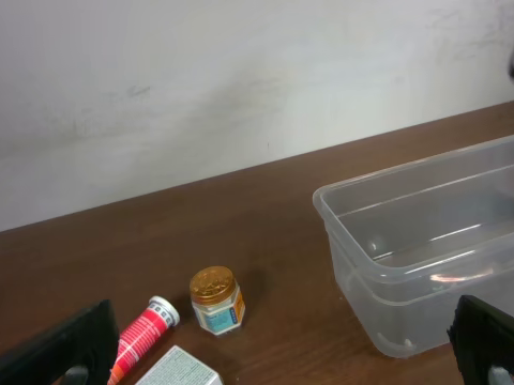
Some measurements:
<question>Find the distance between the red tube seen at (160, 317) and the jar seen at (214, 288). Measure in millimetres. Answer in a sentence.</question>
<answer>The Euclidean distance from the red tube seen at (160, 317) to the jar seen at (214, 288) measures 61 mm.</answer>
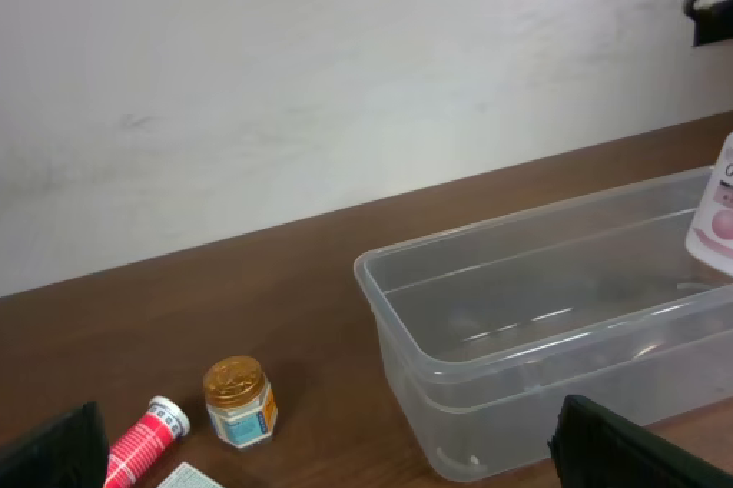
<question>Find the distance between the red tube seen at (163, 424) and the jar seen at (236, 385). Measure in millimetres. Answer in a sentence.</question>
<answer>The Euclidean distance from the red tube seen at (163, 424) to the jar seen at (236, 385) measures 61 mm.</answer>
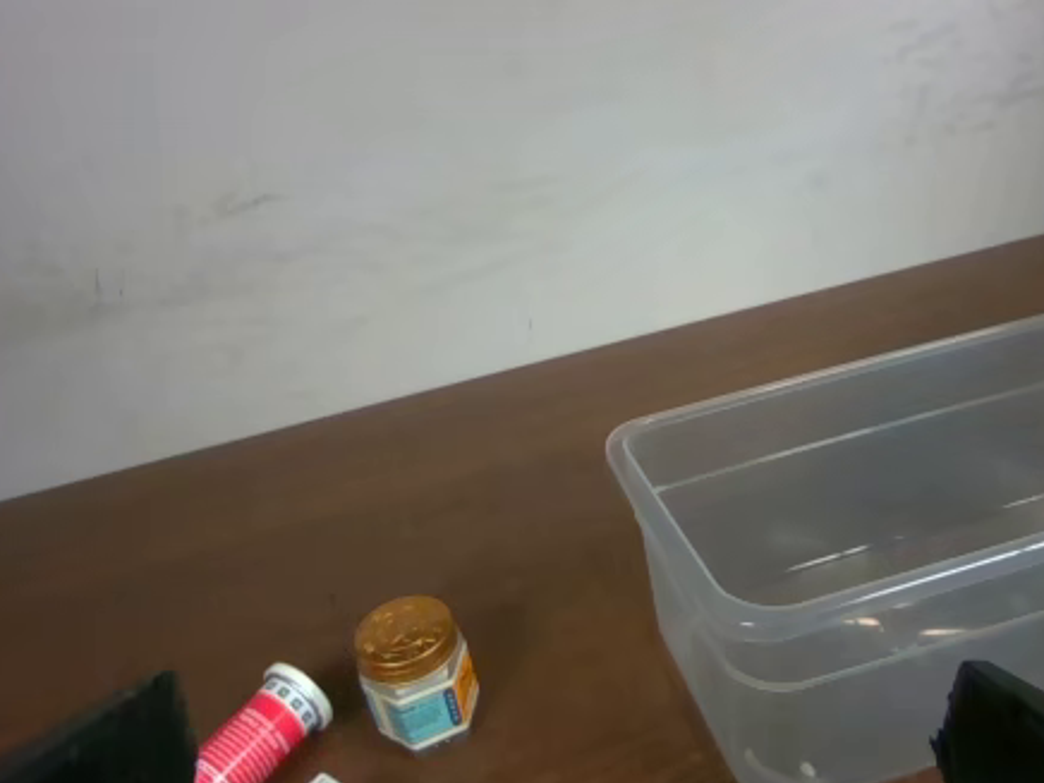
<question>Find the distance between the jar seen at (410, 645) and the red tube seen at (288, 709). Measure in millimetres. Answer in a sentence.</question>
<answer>The Euclidean distance from the jar seen at (410, 645) to the red tube seen at (288, 709) measures 61 mm.</answer>
